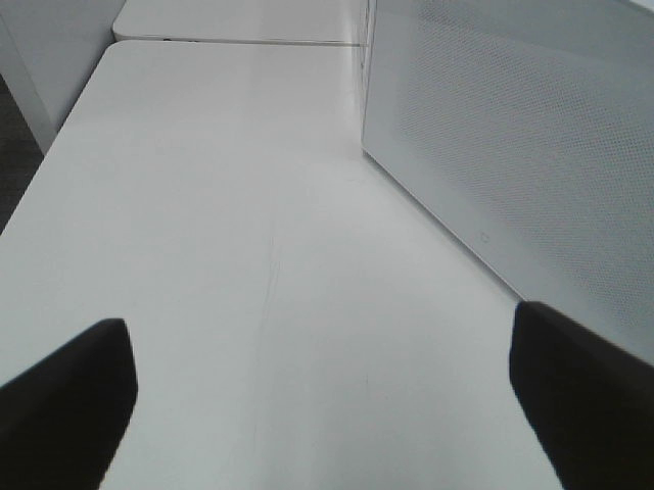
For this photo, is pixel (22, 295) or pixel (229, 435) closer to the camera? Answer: pixel (229, 435)
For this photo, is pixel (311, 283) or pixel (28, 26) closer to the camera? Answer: pixel (311, 283)
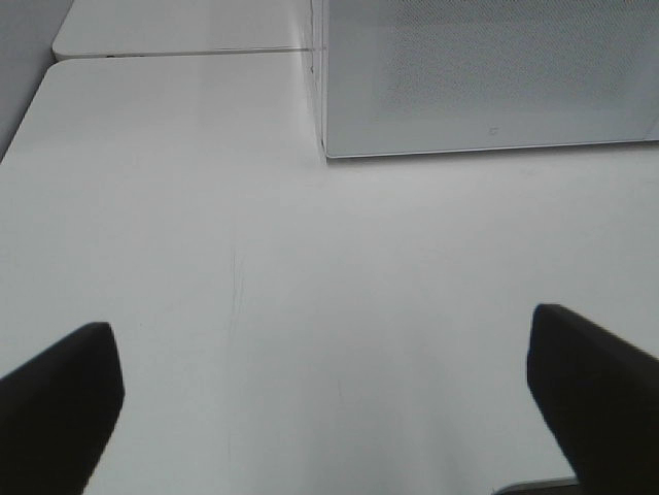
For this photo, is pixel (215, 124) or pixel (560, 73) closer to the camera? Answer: pixel (560, 73)
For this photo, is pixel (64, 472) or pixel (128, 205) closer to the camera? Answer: pixel (64, 472)
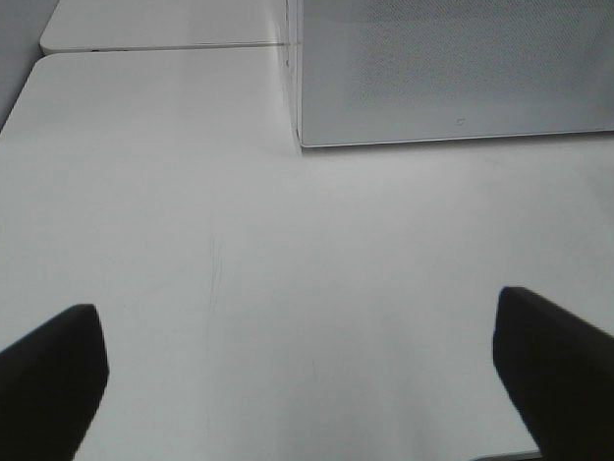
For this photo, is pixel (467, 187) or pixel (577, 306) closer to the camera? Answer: pixel (577, 306)
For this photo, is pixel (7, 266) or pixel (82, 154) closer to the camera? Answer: pixel (7, 266)
